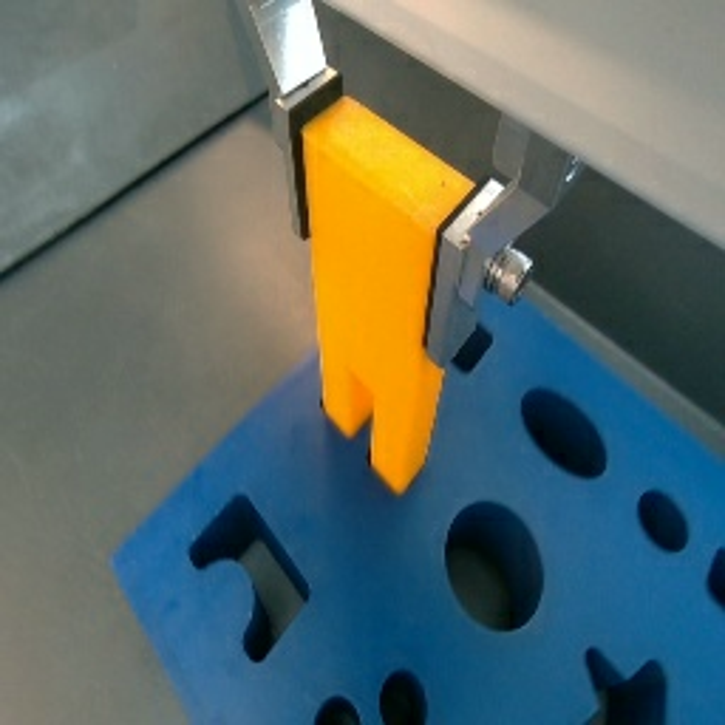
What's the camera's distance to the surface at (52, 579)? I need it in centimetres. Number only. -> 23.5
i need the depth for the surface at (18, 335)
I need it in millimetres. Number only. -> 309
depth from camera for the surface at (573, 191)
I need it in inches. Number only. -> 11.6
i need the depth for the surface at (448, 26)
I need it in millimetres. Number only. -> 78
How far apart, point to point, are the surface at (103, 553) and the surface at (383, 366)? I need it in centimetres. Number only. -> 18.7
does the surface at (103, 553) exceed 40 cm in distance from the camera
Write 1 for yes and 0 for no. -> 0
